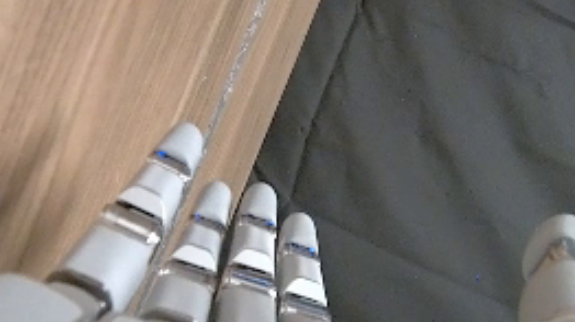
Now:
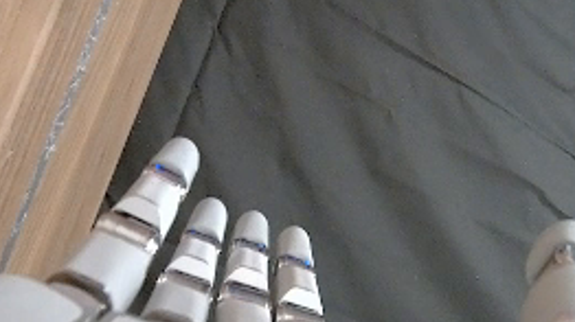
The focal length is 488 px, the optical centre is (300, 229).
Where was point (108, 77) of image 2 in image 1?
[272, 37]
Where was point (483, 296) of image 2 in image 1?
out of view
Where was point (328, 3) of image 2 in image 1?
out of view
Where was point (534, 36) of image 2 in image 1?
out of view
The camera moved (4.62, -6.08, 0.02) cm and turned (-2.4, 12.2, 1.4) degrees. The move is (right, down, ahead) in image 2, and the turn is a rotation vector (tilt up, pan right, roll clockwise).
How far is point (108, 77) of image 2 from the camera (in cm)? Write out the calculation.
Same point in image 1: (272, 37)
Lens distortion: small, but non-square pixels can throw off triangulation
Estimated depth ≈ 45.0 cm
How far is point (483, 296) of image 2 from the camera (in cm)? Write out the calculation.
Same point in image 1: out of view, so can't triangulate
Estimated depth ≈ 73.9 cm
